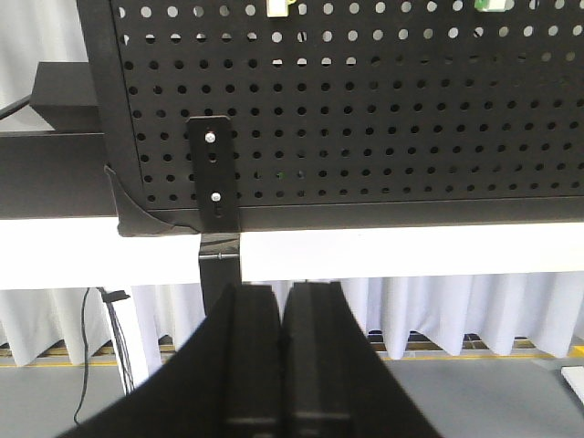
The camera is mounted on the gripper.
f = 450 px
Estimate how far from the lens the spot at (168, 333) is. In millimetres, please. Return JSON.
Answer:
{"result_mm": 1298}
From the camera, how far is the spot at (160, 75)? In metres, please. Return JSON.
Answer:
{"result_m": 0.300}
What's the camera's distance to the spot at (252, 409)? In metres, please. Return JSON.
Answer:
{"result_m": 0.072}
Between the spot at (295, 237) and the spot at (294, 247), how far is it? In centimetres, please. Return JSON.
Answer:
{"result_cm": 1.0}
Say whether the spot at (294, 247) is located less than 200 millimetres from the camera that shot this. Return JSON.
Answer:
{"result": false}
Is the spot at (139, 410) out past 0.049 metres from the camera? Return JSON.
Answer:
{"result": true}
